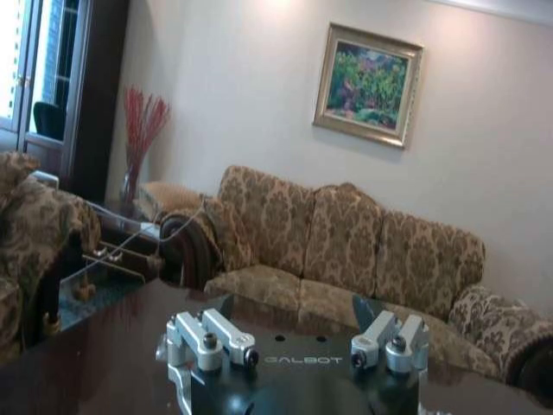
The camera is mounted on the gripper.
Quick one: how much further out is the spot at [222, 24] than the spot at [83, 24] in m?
0.36
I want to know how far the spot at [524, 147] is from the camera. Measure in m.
2.21
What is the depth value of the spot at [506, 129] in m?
2.23
